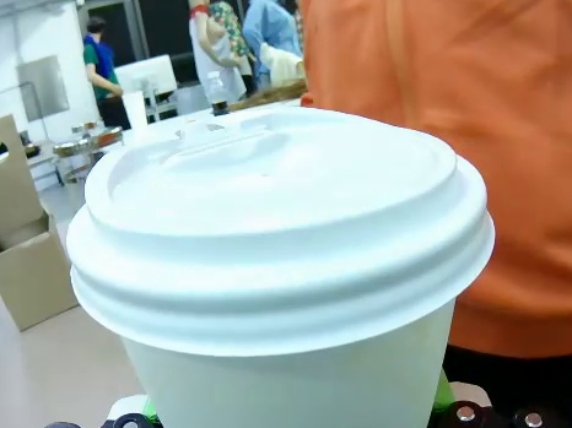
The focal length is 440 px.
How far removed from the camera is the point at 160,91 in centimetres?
481.1

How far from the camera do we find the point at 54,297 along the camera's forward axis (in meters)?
0.438

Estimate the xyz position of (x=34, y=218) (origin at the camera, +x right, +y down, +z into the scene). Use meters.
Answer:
(-0.311, 0.003, 0.496)

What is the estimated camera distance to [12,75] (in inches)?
201.99

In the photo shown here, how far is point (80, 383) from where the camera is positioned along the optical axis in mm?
326

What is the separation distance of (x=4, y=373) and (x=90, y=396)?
0.124 metres

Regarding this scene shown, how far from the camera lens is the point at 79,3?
5395mm

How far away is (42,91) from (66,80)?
1.270 ft

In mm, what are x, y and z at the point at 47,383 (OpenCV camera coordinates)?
(-207, 145, 330)

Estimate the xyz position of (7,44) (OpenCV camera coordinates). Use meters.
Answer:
(-3.770, -2.381, 4.992)

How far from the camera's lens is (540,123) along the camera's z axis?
0.199 metres

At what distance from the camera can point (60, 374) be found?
0.339 m

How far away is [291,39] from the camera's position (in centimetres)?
275.6

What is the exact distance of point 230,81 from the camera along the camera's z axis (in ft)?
10.046
